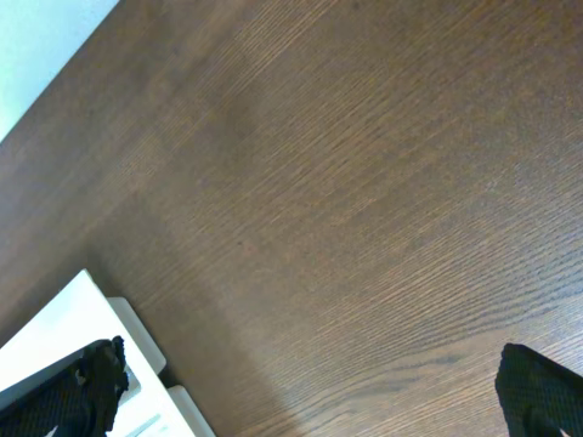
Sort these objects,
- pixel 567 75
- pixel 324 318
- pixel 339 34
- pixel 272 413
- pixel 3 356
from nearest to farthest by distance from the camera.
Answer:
pixel 567 75 < pixel 339 34 < pixel 324 318 < pixel 272 413 < pixel 3 356

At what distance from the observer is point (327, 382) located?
328 mm

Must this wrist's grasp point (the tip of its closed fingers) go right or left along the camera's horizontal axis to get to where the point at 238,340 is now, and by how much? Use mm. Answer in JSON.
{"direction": "left", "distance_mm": 51}

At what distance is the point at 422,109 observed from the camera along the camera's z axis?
0.282 metres

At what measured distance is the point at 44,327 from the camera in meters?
0.378

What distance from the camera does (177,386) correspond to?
37.9 cm

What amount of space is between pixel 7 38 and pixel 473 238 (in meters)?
0.425

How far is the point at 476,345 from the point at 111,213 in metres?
0.346

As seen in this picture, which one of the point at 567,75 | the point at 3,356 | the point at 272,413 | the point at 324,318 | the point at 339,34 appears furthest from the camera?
the point at 3,356

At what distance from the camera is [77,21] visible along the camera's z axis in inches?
14.53

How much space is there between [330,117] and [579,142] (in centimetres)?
17.1

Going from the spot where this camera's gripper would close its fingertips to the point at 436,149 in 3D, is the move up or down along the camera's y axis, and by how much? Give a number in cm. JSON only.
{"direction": "up", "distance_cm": 8.4}

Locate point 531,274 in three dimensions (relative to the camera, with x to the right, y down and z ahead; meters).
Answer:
(0.167, 0.039, 0.266)

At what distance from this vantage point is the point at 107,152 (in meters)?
0.388

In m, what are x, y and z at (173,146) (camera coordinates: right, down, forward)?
(-0.107, -0.066, 0.361)

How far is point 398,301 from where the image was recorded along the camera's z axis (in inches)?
11.85

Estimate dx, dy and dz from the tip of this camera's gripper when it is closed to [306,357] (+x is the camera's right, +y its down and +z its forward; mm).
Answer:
(9, 83, 238)

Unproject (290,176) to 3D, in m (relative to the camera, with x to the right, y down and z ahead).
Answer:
(0.000, -0.034, 0.323)

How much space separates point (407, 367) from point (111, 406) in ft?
0.852

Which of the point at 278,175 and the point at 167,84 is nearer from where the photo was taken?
the point at 278,175

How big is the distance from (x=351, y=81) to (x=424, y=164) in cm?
8.4

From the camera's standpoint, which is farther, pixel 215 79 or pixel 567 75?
pixel 215 79

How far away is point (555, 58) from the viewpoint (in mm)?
249

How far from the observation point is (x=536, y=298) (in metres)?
0.266

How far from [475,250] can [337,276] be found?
4.17 inches

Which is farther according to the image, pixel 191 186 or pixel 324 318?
pixel 191 186

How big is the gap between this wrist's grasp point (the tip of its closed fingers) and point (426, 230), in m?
0.218
